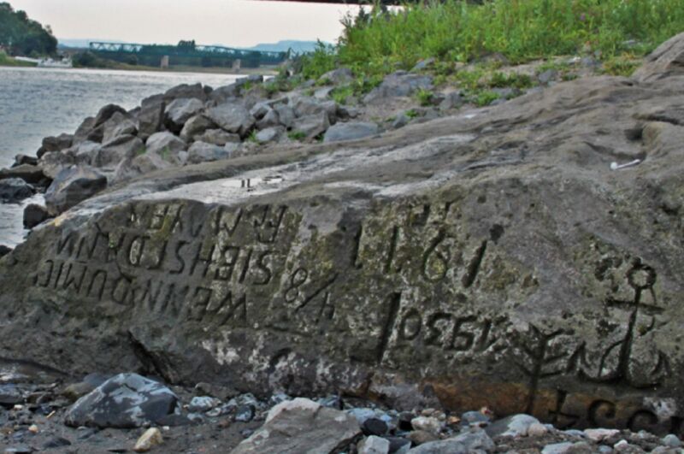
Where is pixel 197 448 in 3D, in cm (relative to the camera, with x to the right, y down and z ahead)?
(-53, 81, 374)

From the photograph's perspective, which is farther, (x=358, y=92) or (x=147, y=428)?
(x=358, y=92)

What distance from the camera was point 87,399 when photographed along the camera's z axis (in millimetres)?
4102

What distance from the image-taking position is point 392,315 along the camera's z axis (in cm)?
412

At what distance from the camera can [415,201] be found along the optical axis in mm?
4195

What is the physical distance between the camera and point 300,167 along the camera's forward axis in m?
5.41

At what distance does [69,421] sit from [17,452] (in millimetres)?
356

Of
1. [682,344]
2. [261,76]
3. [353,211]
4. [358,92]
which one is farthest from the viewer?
[261,76]

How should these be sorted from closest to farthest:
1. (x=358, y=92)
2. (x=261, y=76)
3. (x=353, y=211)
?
(x=353, y=211)
(x=358, y=92)
(x=261, y=76)

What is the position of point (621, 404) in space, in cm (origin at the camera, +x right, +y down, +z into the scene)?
(101, 64, 370)

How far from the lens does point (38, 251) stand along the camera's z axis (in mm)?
5125

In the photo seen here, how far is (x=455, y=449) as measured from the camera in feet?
10.9

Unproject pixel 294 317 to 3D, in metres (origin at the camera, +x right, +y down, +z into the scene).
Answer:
(-0.20, 0.38, 4.31)

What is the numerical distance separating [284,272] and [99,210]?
3.90 ft

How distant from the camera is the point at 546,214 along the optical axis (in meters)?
3.93

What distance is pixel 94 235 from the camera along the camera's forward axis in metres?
5.00

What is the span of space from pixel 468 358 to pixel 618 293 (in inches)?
24.1

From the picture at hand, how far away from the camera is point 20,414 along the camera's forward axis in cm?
419

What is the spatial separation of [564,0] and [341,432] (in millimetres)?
9230

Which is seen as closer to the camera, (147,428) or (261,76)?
(147,428)

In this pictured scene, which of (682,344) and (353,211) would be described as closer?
(682,344)

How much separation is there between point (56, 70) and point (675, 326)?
70.6 metres

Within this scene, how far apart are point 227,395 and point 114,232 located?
3.63 ft
